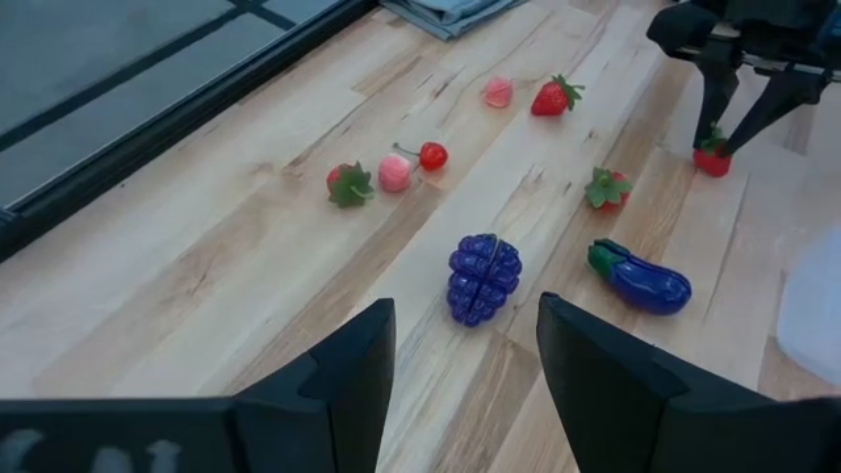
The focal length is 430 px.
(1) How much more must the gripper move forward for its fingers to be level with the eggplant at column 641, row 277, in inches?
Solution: 7.1 in
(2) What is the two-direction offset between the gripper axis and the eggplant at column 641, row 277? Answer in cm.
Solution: right: 14.4 cm, down: 7.2 cm
